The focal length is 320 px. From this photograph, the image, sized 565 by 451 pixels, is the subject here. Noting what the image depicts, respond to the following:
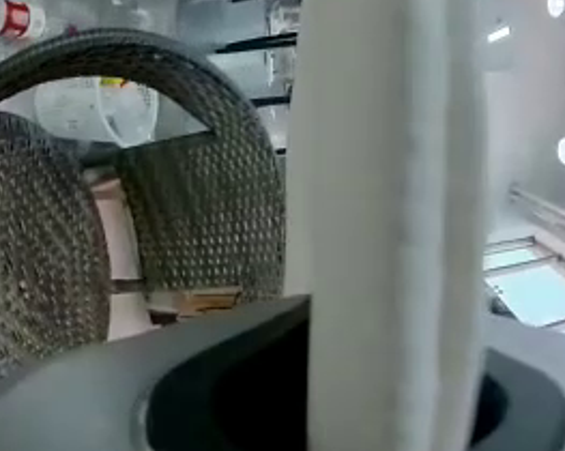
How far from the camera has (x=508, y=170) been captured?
5786 millimetres

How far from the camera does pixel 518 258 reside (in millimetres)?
4753

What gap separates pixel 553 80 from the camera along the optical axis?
12.956 feet

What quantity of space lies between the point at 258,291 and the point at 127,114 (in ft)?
1.82

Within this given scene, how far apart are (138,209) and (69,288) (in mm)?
167

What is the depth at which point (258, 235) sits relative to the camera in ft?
1.97

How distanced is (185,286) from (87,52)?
41.8cm

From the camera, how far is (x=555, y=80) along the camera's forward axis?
3.90 meters

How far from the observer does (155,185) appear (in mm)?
537

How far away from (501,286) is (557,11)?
4664 millimetres

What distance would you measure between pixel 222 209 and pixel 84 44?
1.128 ft

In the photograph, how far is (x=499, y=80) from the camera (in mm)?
5330

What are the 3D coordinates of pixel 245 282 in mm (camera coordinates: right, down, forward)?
(-66, 102, 608)

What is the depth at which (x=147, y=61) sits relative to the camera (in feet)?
1.15

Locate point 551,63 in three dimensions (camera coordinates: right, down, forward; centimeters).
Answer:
(458.0, -258.5, 384.1)

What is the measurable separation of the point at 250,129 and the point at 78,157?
27.5 cm

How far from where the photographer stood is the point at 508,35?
4.56 m

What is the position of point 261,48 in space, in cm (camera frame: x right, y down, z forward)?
(-11.6, -73.0, 123.6)
